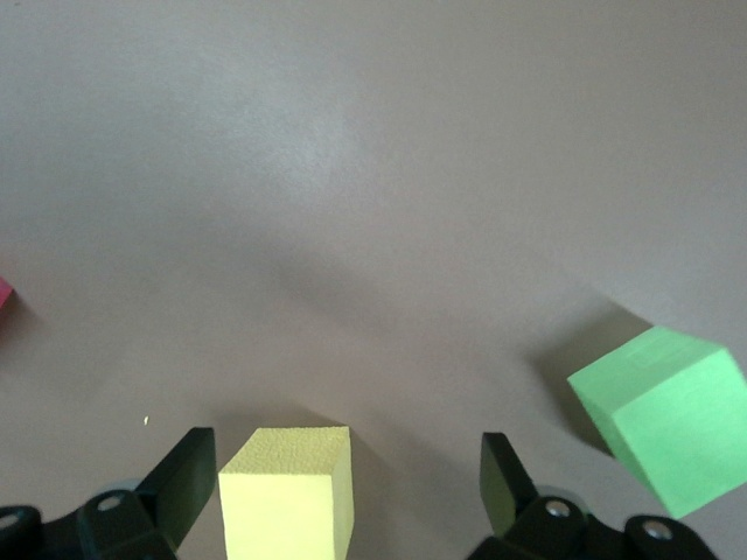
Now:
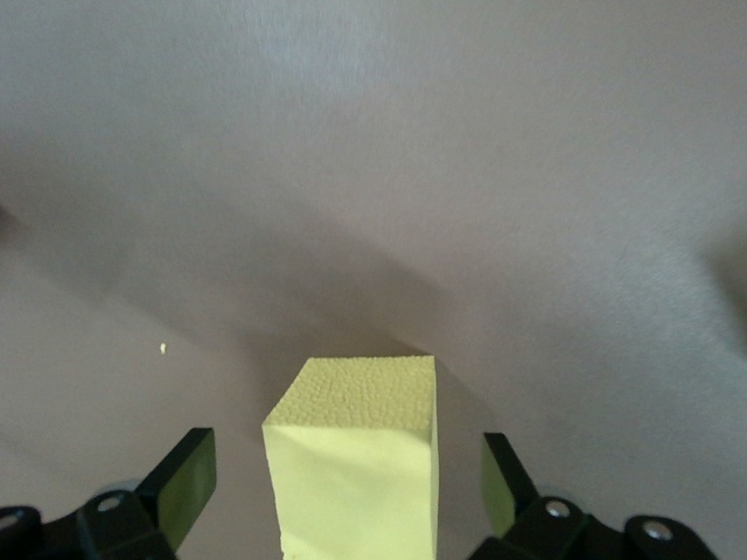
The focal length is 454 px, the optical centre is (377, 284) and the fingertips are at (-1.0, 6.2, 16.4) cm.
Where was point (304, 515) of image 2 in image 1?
[245, 542]
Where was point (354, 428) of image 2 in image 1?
[282, 475]
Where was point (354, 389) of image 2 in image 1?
[286, 449]
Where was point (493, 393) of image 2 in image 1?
[392, 456]
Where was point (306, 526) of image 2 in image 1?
[246, 552]
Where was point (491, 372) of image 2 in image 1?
[390, 439]
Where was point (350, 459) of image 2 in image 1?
[278, 498]
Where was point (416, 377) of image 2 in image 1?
[331, 441]
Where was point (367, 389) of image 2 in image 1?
[295, 449]
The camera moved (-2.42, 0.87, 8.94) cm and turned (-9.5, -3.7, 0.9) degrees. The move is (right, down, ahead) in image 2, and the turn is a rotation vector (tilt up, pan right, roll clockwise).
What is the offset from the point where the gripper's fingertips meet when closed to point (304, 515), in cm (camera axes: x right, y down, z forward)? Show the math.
In image 1: (245, 542)
Lens distortion: small
With the camera's turn undone = (245, 542) rotated by (9.5, 3.7, -0.9) degrees = (288, 449)
Parallax in y = 449 - 515 = -66 px
Pixels from centre = 449 - 284 = 165 px
Depth = (focal length * move down - pixels from centre * move ahead) / parallax = (454 * 0.87 - 165 * 8.94) / (-66) = (394.98 - 1475.1) / (-66) = -1080.12 / (-66) = 16.4 cm
Right of the camera = (x - centre x) * depth / focal length = (304 - 377) * 16.4 / 454 = -2.6 cm
Down from the camera = (y - centre y) * depth / focal length = (515 - 284) * 16.4 / 454 = 8.3 cm
Offset = (right, down, depth) - fingertips = (-2.6, 8.3, 16.4) - (-1.0, 6.2, 16.4) = (-1.6, 2.1, 0.0) cm
Is that point where the fingertips would close? no
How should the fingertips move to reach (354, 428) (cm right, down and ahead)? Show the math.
In image 1: (282, 475)
Lens distortion: small
With the camera's turn undone = (282, 475) rotated by (9.5, 3.7, -0.9) degrees = (319, 391)
Parallax in y = 391 - 428 = -37 px
Pixels from centre = 391 - 284 = 107 px
Depth = (focal length * move down - pixels from centre * move ahead) / parallax = (454 * 0.87 - 107 * 8.94) / (-37) = (394.98 - 956.58) / (-37) = -561.6 / (-37) = 15.2 cm
Right of the camera = (x - centre x) * depth / focal length = (354 - 377) * 15.2 / 454 = -0.8 cm
Down from the camera = (y - centre y) * depth / focal length = (428 - 284) * 15.2 / 454 = 4.8 cm
Offset = (right, down, depth) - fingertips = (-0.8, 4.8, 15.2) - (-1.0, 6.2, 16.4) = (0.2, -1.4, -1.2) cm
Is that point where the fingertips would close? maybe
